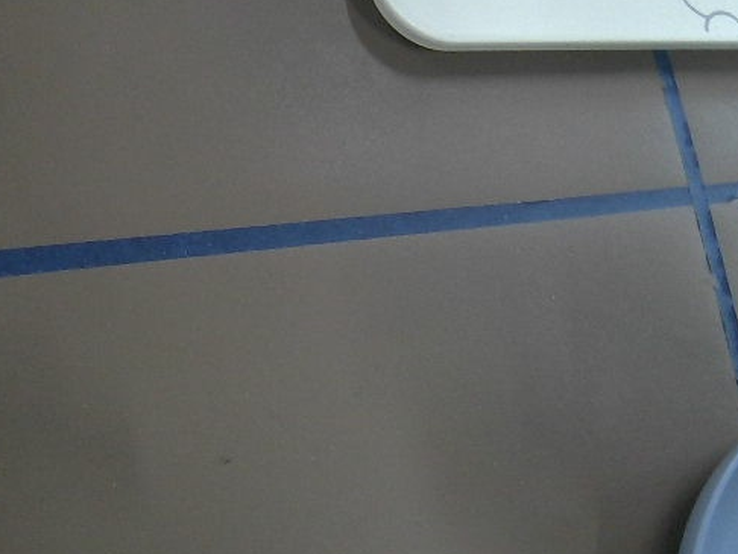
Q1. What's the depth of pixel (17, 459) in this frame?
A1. 9.0 in.

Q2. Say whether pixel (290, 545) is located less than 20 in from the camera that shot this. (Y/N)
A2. Y.

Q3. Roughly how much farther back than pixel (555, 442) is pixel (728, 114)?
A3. 3.1 in.

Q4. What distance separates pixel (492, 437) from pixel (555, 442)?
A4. 1.2 in.

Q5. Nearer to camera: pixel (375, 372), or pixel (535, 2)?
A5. Pixel (375, 372).

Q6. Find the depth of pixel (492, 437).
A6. 11.6 in.

